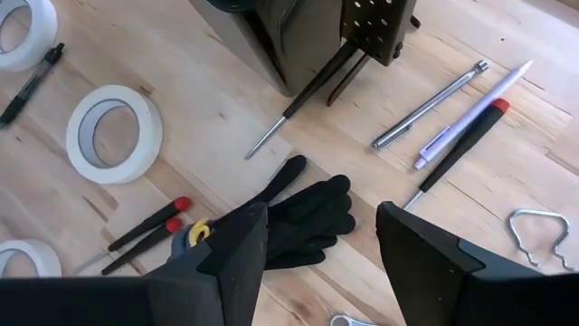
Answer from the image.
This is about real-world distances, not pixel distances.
The Euclidean distance from the spot at column 99, row 82 to the spot at column 293, row 106 measures 25.4 cm.
The estimated depth of the spot at column 99, row 82 from the camera is 36.4 cm.
From the viewpoint of this photo, the spot at column 123, row 143 is 34.7 cm away.
For the spot at column 221, row 242 versus the spot at column 293, row 106, the deeper object is the spot at column 293, row 106.
Of the spot at column 393, row 152 and the spot at column 118, row 284, the one nearer the lens is the spot at column 118, row 284.
The depth of the spot at column 103, row 72 is 36.4 cm.
